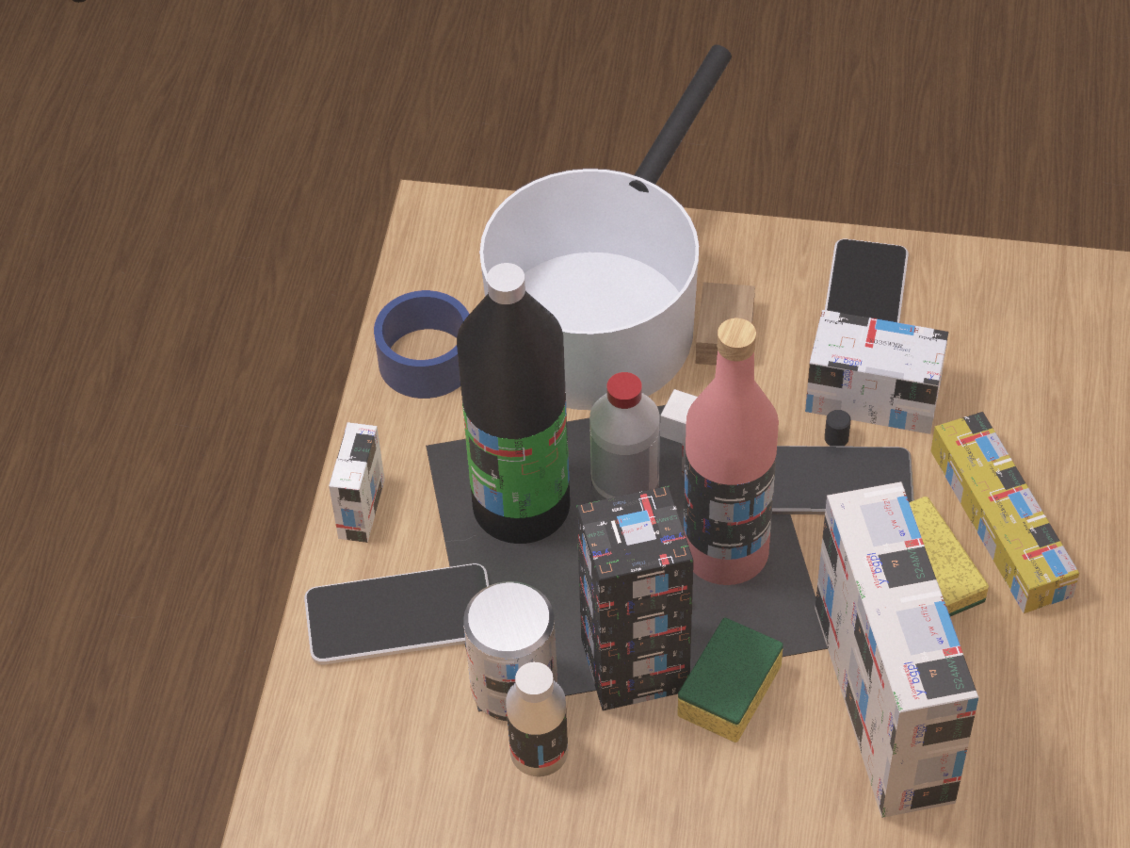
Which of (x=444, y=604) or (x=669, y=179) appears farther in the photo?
(x=669, y=179)

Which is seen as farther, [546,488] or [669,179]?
[669,179]

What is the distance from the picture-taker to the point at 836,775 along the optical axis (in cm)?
196.6

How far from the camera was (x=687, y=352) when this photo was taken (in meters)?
2.235

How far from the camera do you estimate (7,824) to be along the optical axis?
281.1 centimetres

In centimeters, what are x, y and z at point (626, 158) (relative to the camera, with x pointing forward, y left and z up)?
(343.8, -8.9, 38.3)

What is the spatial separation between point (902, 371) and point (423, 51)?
5.337 ft

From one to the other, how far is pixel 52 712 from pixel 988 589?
1.311m

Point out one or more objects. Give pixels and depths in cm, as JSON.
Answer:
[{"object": "pot", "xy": [610, 258], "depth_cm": 231.0}]

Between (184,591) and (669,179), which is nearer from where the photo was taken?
(184,591)

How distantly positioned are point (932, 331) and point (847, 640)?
34.7cm

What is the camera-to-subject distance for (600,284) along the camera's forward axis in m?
2.290

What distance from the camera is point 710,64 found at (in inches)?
89.50

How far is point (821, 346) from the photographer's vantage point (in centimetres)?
214.8

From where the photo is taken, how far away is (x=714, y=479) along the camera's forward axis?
1961 mm

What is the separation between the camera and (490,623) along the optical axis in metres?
1.933

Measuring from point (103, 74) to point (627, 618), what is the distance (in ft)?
6.391

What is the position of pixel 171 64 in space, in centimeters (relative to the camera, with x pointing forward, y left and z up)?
(357.9, 59.1, 54.0)
